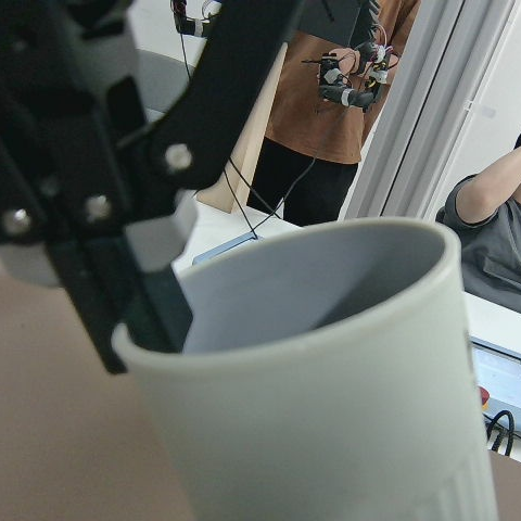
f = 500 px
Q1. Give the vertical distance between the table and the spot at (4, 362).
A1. 0 millimeters

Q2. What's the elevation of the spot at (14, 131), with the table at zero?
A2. 302 millimeters

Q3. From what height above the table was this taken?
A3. 335 millimeters

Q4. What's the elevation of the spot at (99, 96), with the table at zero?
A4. 313 millimeters

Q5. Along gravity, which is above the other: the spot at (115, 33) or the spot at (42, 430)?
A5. the spot at (115, 33)

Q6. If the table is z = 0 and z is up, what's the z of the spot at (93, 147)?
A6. 305 millimeters

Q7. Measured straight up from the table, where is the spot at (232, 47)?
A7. 327 millimeters

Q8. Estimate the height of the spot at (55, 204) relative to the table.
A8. 290 millimeters

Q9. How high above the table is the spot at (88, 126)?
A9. 308 millimeters

